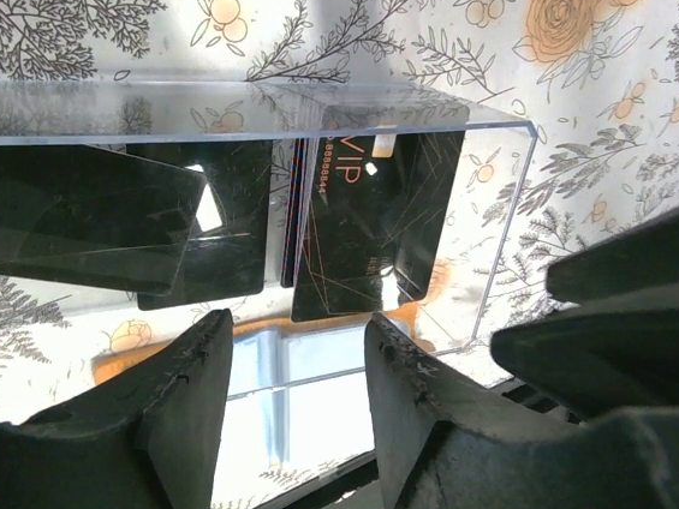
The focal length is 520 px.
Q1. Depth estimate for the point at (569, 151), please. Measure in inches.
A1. around 11.1 in

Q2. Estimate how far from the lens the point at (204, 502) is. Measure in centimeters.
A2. around 11.1 cm

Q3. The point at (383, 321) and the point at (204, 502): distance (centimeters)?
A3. around 6.1 cm

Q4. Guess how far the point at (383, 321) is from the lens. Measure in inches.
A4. around 5.4 in

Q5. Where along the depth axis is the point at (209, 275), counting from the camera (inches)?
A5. around 8.4 in

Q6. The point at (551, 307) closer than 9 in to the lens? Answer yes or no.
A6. no

